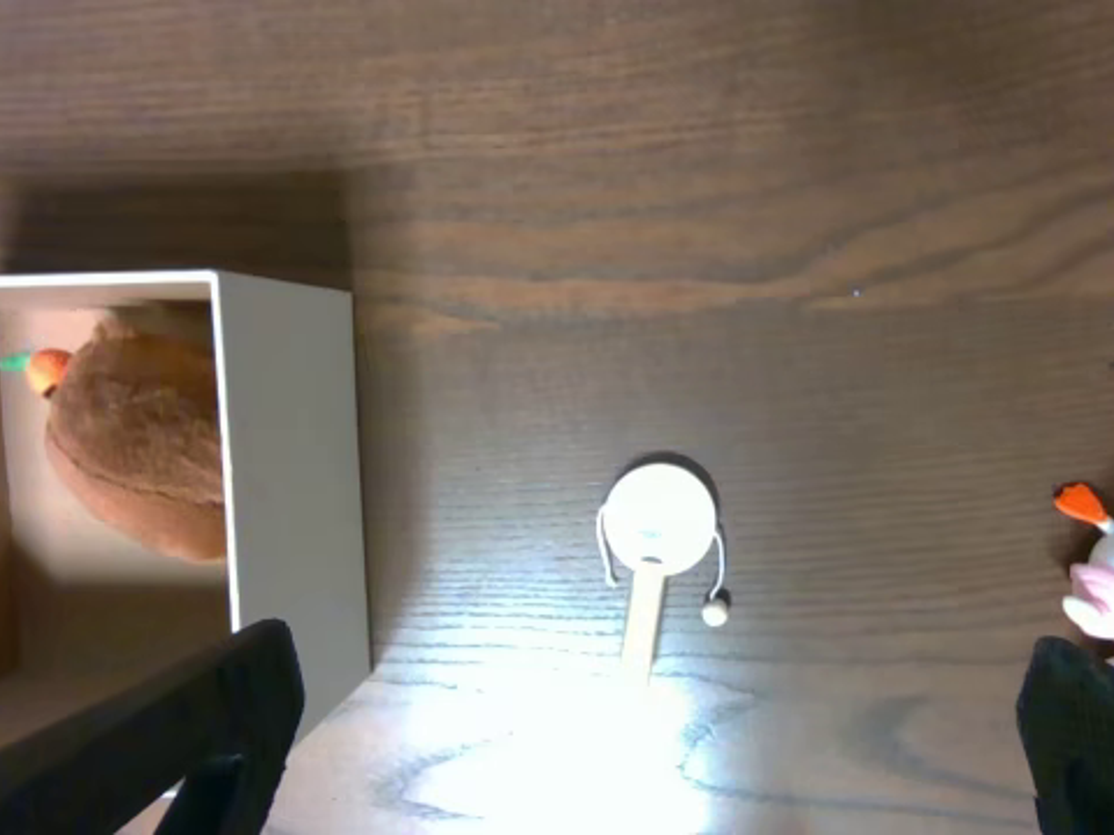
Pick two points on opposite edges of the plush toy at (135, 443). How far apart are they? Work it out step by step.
True size ~ 9.5 cm
Endpoints: (94, 334), (178, 555)
Size in pixels = sqrt((178 - 94)**2 + (555 - 334)**2) = 236 px
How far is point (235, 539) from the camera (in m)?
0.27
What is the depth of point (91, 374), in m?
0.28
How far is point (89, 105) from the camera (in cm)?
35.7
